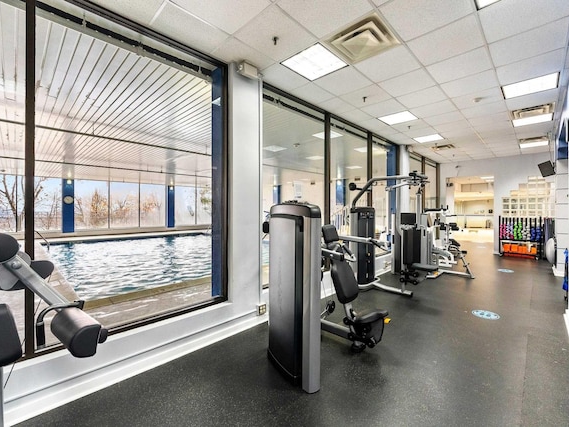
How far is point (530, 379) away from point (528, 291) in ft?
10.1

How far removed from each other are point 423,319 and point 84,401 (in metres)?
3.51

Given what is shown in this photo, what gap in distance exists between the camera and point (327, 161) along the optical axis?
4778 millimetres

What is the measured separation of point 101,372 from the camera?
230cm

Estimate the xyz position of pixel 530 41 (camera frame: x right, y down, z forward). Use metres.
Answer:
(2.46, -1.71, 2.56)

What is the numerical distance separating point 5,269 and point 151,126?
19.1 feet

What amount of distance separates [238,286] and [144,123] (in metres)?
4.70

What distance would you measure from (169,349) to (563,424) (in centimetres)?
311

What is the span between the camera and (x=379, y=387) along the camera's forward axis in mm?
2102

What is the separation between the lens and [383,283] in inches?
198

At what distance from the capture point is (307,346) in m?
2.08

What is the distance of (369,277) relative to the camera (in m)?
4.54

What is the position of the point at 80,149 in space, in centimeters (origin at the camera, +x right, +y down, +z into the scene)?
(-610, -192, 844)

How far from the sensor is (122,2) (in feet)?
7.63

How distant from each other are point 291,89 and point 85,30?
91.9 inches

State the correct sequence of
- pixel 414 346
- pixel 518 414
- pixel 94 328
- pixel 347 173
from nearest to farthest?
pixel 94 328, pixel 518 414, pixel 414 346, pixel 347 173

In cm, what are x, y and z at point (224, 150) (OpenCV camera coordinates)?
(-70, -74, 323)

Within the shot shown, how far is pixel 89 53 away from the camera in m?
3.36

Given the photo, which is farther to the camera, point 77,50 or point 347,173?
point 347,173

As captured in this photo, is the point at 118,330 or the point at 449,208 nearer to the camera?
the point at 118,330

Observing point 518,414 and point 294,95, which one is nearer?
point 518,414

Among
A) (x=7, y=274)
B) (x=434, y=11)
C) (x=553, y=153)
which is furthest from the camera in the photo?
(x=553, y=153)

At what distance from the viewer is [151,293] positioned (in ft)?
15.4
